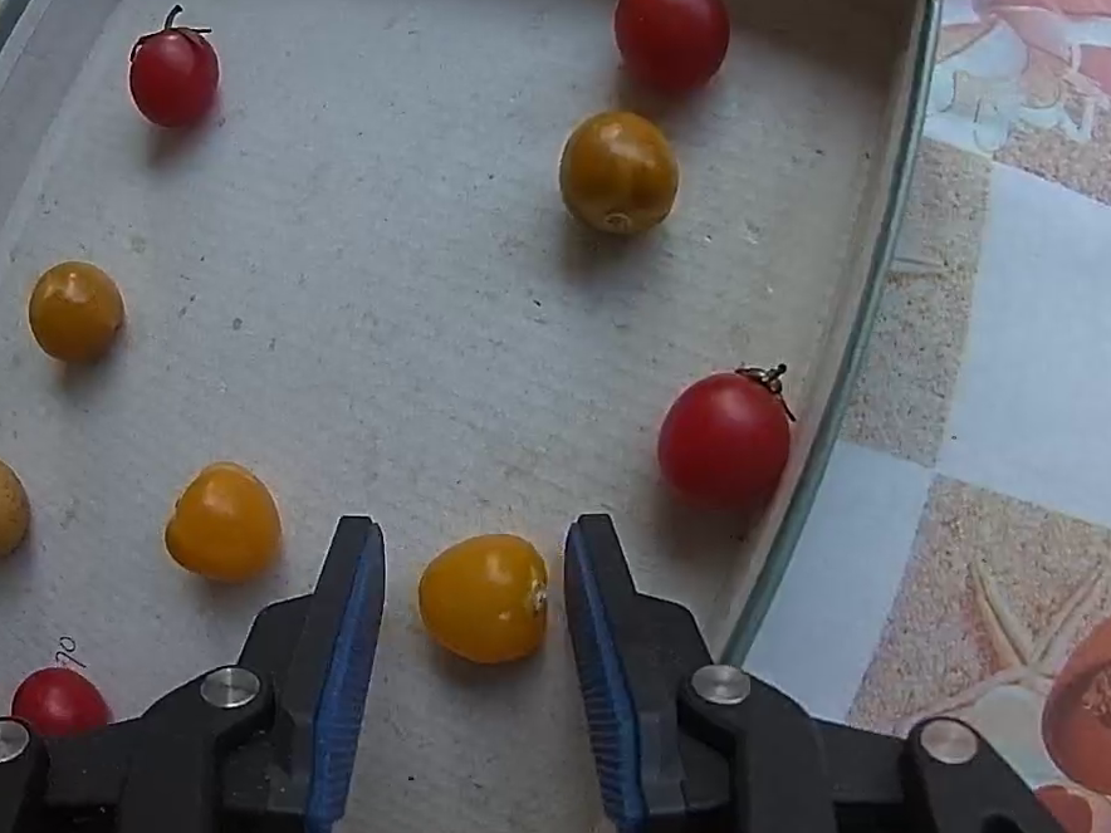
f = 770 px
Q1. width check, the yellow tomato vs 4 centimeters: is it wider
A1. no

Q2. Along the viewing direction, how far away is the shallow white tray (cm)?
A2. ~9.7 centimeters

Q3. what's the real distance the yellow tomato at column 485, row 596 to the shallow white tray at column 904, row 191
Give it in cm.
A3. ~8.9 centimeters

